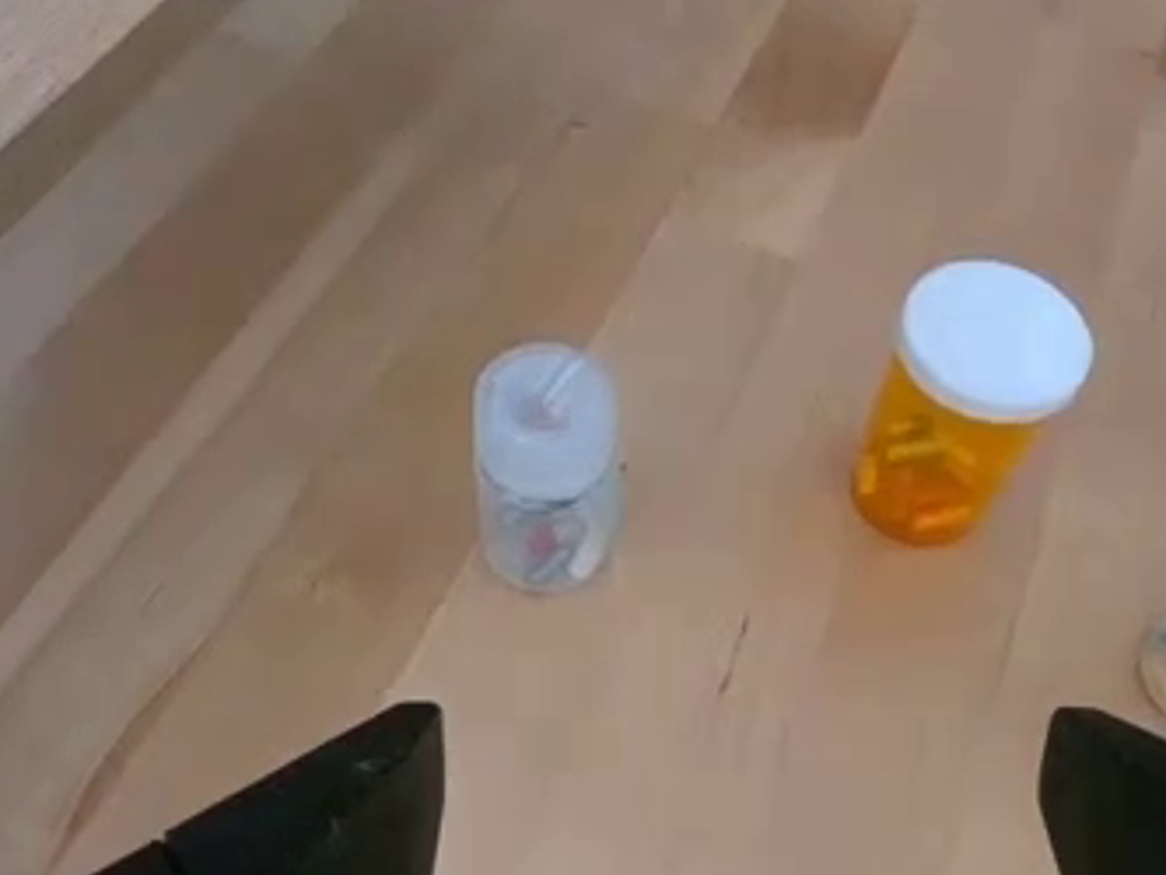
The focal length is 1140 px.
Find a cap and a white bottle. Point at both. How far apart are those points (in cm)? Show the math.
Cap: at (996, 337), depth ≈ 26.8 cm
White bottle: at (544, 404), depth ≈ 25.4 cm
Gap across the image ≈ 10.7 cm
Depth gap = 26.8 − 25.4 = 1.4 cm
Total distance = √(gap across the image² + depth gap²) = √(10.7² + 1.4²) = 10.8 cm
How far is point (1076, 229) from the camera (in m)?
0.391
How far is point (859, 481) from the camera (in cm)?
32.0
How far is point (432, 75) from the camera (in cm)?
40.1
